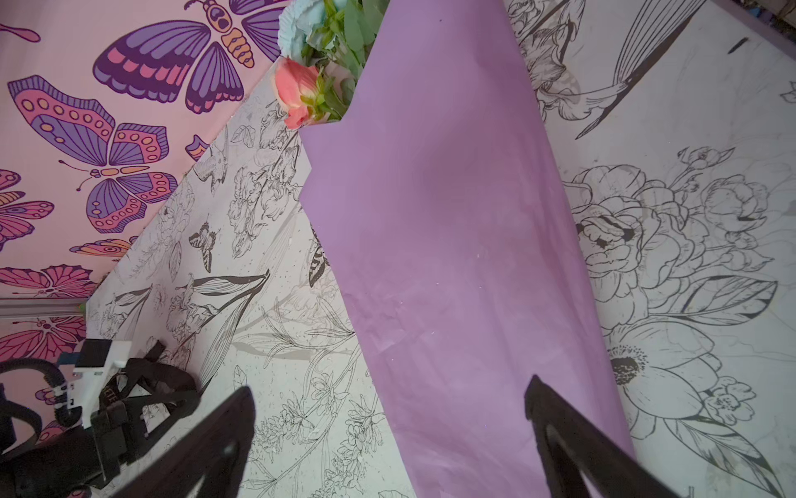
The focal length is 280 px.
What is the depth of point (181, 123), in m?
0.487
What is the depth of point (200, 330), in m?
0.435
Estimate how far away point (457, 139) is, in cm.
21.8
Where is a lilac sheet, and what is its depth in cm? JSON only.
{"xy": [435, 204], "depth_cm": 23.0}
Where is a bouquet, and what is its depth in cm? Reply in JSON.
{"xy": [327, 30], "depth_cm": 33.0}
